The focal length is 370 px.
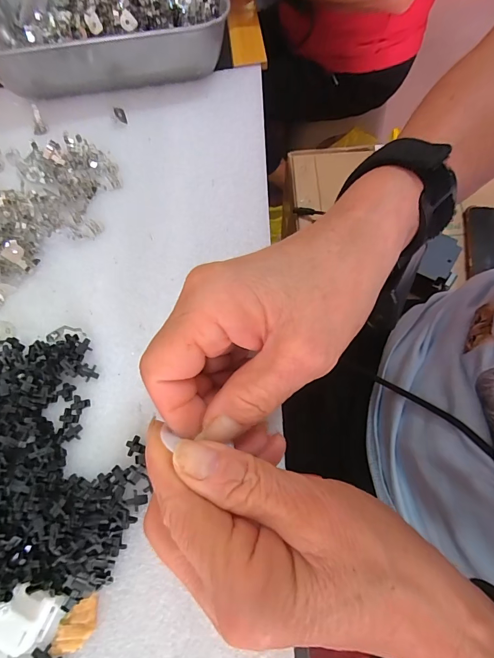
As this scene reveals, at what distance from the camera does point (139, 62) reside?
0.28 metres

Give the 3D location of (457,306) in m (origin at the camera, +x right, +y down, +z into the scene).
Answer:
(0.184, -0.020, 0.329)

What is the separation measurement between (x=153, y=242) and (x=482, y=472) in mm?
266

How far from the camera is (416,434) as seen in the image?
0.28 metres

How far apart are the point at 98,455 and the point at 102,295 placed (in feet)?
0.32

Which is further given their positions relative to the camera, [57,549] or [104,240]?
[104,240]

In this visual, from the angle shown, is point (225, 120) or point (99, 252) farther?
point (225, 120)

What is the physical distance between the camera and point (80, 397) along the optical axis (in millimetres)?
209

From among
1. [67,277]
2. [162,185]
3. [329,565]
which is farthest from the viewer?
[162,185]

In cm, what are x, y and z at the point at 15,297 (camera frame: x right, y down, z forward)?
(-15.0, -2.0, 23.3)

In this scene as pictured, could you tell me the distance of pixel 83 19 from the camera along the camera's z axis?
0.30m

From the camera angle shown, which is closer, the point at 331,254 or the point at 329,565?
the point at 329,565

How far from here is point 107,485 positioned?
189 mm

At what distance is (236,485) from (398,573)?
0.197ft

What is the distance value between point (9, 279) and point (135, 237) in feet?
0.28

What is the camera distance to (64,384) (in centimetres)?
21.1

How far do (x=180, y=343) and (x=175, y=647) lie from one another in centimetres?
14.3

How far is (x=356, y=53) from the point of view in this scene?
78.9cm

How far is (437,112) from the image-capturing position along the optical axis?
0.684 feet

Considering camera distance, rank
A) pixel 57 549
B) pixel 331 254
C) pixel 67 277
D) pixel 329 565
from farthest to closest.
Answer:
pixel 67 277, pixel 57 549, pixel 331 254, pixel 329 565

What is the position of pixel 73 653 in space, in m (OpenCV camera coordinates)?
(-0.080, 0.150, 0.164)

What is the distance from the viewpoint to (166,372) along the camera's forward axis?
0.469 feet

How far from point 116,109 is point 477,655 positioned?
37.2cm
